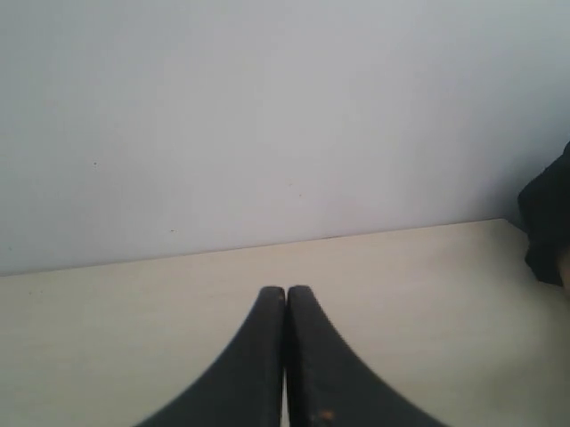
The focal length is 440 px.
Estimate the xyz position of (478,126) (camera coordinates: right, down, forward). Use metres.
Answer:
(0.303, -0.108, 0.687)

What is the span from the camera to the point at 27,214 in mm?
662

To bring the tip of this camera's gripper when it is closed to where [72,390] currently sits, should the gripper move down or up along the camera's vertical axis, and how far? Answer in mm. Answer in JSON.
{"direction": "down", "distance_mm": 158}

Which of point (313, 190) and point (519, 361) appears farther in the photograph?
point (313, 190)

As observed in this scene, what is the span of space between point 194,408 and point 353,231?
682mm

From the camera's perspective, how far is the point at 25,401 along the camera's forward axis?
0.427 meters

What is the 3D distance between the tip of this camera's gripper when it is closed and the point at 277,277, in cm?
50.2

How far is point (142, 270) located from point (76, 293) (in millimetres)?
92

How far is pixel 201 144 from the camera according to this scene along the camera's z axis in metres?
0.655

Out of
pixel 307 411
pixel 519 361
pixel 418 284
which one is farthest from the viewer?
pixel 418 284

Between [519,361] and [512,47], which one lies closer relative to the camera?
[519,361]

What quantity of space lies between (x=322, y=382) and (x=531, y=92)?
733 mm

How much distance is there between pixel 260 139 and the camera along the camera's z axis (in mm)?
662

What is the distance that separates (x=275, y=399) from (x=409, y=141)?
0.659m

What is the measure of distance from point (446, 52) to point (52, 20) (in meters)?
0.541

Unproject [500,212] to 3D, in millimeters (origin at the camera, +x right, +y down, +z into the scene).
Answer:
(368, 27, 748)

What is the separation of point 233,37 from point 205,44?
40 millimetres

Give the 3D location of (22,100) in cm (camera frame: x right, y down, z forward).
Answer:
(-35.6, -13.1, 60.5)

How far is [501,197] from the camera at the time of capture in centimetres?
73.8

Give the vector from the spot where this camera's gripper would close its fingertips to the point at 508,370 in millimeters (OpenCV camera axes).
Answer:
(215, 134, 307)

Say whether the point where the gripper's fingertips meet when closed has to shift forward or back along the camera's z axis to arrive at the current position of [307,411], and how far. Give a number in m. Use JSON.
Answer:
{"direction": "back", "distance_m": 0.055}

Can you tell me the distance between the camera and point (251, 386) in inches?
2.80

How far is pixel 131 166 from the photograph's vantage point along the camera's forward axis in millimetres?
655

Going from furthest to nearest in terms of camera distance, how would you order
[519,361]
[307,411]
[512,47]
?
1. [512,47]
2. [519,361]
3. [307,411]

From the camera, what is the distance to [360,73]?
0.642m

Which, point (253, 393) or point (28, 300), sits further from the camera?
point (28, 300)

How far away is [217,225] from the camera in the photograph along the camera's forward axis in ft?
2.309
